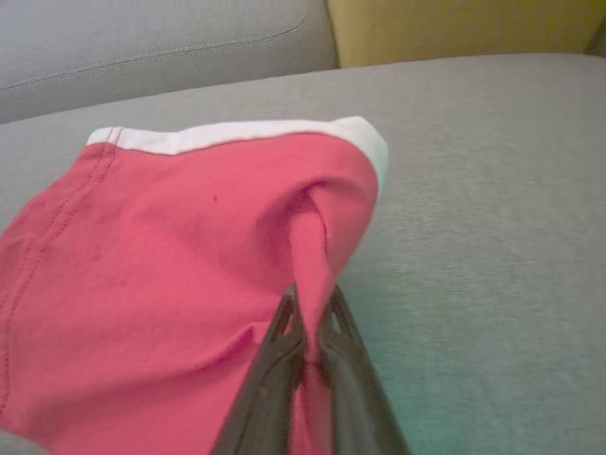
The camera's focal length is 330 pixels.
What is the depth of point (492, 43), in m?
0.370
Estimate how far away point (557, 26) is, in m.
0.356
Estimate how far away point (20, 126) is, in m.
0.307
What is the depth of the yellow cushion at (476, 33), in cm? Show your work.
Physical size: about 31.0 cm
Edges: (335, 33), (593, 33)
Size in pixels = 593 - 335 = 258 px
Distance from the camera = focal length * physical size / size in pixels = 330 * 31.0 / 258 = 39.7 cm
